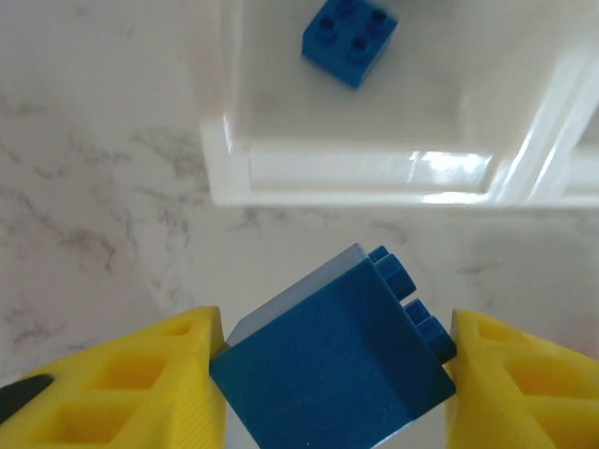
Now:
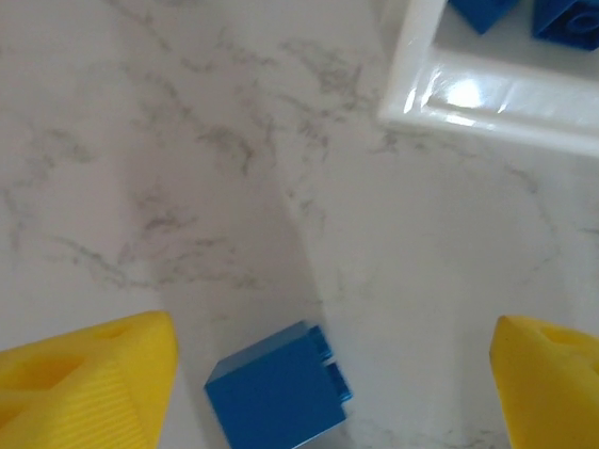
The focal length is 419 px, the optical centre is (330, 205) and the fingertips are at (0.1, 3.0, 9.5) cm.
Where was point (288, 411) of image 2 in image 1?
out of view
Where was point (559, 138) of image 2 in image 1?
[397, 197]
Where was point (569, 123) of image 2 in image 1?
[399, 182]
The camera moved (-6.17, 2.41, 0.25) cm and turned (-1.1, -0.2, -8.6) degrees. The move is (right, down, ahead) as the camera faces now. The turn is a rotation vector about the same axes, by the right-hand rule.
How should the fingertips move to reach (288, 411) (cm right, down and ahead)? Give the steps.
Same point in image 1: out of view, so can't triangulate
Depth ≈ 13.7 cm
Right of the camera = (x − centre x) × depth ÷ focal length = (288 − 330) × 13.7 ÷ 419 = -1.4 cm
Down from the camera = (y − centre y) × depth ÷ focal length = (411 − 205) × 13.7 ÷ 419 = 6.7 cm
Offset = (right, down, depth) − fingertips = (-1.4, 6.7, 13.7) − (0.1, 3.0, 9.5) = (-1.5, 3.7, 4.2) cm
If I closed now, would that point be between the fingertips? no
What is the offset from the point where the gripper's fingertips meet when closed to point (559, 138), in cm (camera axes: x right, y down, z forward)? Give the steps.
Same point in image 1: (397, 197)
Lens distortion: small
Corrected for the turn = (397, 197) rotated by (1.1, 0.2, 8.6) degrees = (400, 199)
Shift in x = 400 − 559 = -159 px
Pixels from centre = 400 − 330 = 70 px
Depth = (focal length × move right − pixels from centre × move ahead) ÷ shift = (419 × (-6.17) − 70 × 0.25) ÷ (-159) = (-2585.23 − 17.5) ÷ (-159) = -2602.73 ÷ (-159) = 16.4 cm
Right of the camera = (x − centre x) × depth ÷ focal length = (559 − 330) × 16.4 ÷ 419 = 9.0 cm
Down from the camera = (y − centre y) × depth ÷ focal length = (138 − 205) × 16.4 ÷ 419 = -2.6 cm
Offset = (right, down, depth) − fingertips = (9.0, -2.6, 16.4) − (0.1, 3.0, 9.5) = (8.9, -5.6, 6.9) cm
If I closed now, would that point be between the fingertips? no
